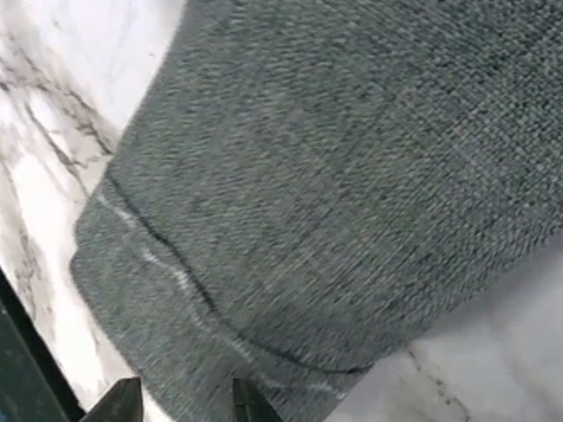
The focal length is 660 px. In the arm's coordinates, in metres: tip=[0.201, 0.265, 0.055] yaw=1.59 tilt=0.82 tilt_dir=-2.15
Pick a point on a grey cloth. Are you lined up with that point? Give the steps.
Grey cloth: at (404, 86)
Spot straight below the gripper: (227, 369)
Error right in the image ≈ 0.036 m
Error up in the image ≈ 0.067 m
Image right, in the arm's axes = (cos(yaw), sin(yaw)) = (cos(1.59), sin(1.59)) = (-0.019, 1.000)
Image up, in the arm's axes = (-sin(yaw), cos(yaw)) = (-1.000, -0.019)
Move = error right · image right + error up · image up = 0.036 · (-0.019, 1.000) + 0.067 · (-1.000, -0.019) = (-0.068, 0.035) m
Target = tip + move = (0.201, 0.265) + (-0.068, 0.035) = (0.133, 0.300) m
Distance to move = √((-0.068)² + 0.035²) = 0.076 m
Lined up (within 0.02 m)? 0.076 ≥ 0.02, so no
